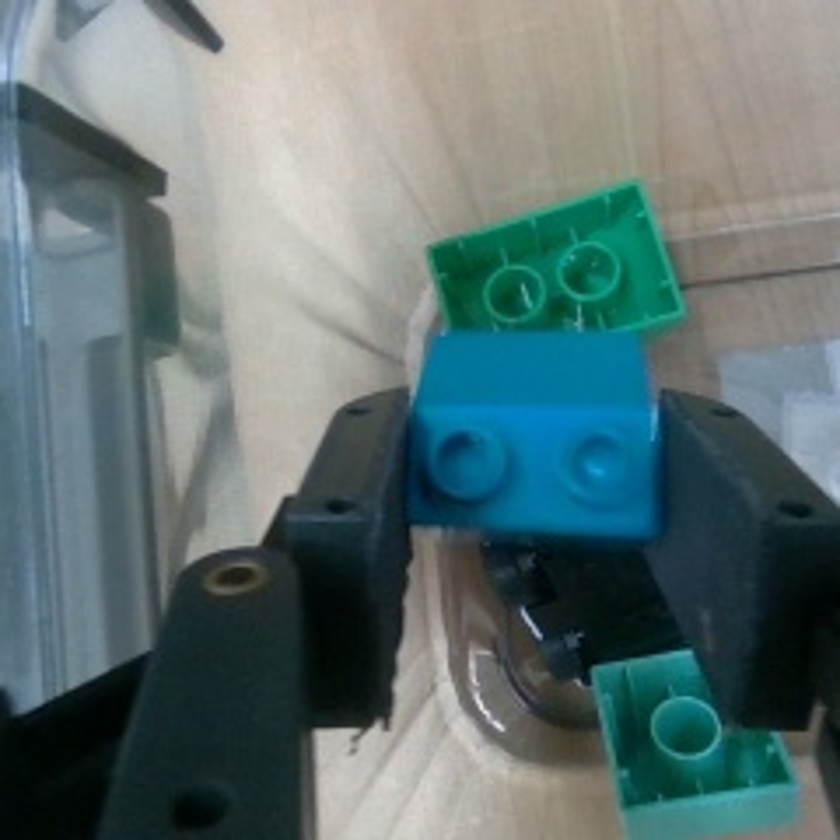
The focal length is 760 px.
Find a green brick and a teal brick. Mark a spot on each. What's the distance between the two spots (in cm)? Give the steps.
Green brick: at (558, 264), depth ≈ 16.3 cm
Teal brick: at (687, 736), depth ≈ 14.3 cm
Offset in the image plane ≈ 9.6 cm
Depth offset = 16.3 − 14.3 = 2.0 cm
Distance = √(offset in the image plane² + depth offset²) = √(9.6² + 2.0²) = 9.8 cm
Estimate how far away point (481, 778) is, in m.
0.183
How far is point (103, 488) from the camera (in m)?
0.081
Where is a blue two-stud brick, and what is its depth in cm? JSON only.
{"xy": [540, 460], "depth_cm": 9.8}
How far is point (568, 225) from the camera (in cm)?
16.3
